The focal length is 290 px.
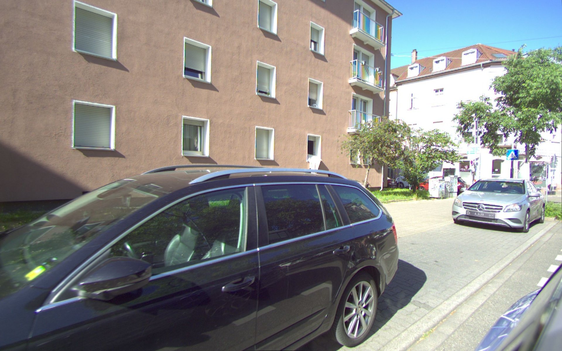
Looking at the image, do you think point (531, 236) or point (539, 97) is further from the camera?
point (539, 97)

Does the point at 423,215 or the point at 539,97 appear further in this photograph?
the point at 539,97

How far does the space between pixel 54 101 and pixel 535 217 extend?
1410 cm

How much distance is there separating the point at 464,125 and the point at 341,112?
19.8 ft

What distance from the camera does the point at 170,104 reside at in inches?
405

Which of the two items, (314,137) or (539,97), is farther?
(314,137)

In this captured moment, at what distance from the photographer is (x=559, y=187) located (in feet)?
97.9

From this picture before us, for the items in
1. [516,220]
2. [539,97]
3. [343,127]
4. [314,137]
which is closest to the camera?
[516,220]

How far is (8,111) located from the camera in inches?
296

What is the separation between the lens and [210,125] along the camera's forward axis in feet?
37.1

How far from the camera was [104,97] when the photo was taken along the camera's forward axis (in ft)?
29.4

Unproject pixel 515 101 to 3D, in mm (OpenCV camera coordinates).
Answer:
(10259, -2944, 12493)

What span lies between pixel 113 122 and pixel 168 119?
173 centimetres

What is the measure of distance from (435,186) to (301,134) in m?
8.59

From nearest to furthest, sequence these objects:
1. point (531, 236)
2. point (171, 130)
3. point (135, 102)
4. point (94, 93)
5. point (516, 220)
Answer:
point (531, 236)
point (516, 220)
point (94, 93)
point (135, 102)
point (171, 130)

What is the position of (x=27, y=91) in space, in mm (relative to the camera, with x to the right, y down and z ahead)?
(-6673, -2085, 7767)

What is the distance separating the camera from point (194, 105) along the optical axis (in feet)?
35.6

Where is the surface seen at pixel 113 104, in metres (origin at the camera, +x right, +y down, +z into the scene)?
(-5.13, -2.04, 9.11)

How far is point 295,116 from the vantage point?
14264mm

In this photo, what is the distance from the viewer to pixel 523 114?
1065 cm

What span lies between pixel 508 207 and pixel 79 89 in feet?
40.4

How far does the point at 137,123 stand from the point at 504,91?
14.8 metres

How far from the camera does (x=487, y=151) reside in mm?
28241
